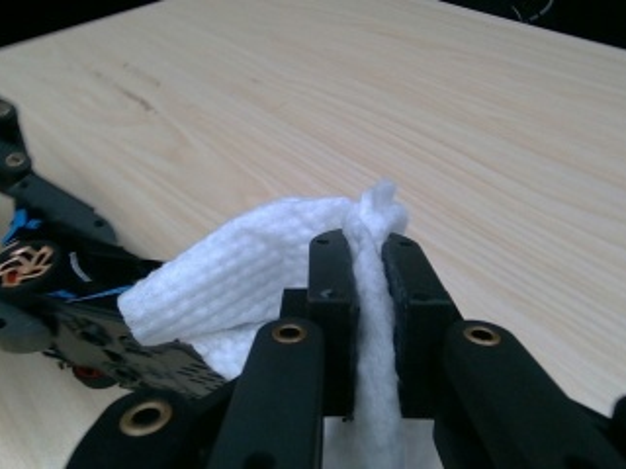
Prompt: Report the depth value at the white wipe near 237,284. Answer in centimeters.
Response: Looking through the camera, the white wipe near 237,284 is about 10.6 cm away.

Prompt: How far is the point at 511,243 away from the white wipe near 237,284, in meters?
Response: The white wipe near 237,284 lies at a distance from the point at 511,243 of about 0.164 m.

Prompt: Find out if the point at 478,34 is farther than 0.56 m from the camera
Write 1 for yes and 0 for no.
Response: 0

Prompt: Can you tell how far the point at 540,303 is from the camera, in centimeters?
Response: The point at 540,303 lies at roughly 19.1 cm from the camera.

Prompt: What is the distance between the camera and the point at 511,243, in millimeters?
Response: The range from the camera to the point at 511,243 is 217 mm.

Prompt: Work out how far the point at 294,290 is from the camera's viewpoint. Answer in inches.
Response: The point at 294,290 has a depth from the camera of 3.6 in.

